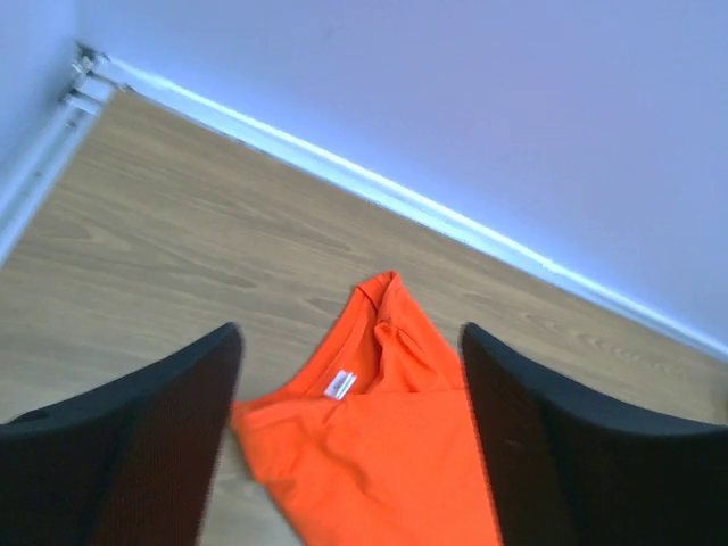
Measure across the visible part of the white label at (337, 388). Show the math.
Actual span ~ 2.7 cm
Endpoints: (331, 397), (349, 373)
Span in pixels = sqrt((349 - 331)**2 + (397 - 373)**2) = 30 px
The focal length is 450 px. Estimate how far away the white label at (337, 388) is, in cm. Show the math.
Distance from the camera = focal length * actual span / span in pixels = 450 * 2.7 / 30 = 40.5 cm
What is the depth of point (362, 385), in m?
0.406
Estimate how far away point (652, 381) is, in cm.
63.0
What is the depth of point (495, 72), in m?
0.404
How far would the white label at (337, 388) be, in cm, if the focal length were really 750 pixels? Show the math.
Distance from the camera = focal length * actual span / span in pixels = 750 * 2.7 / 30 = 67.5 cm
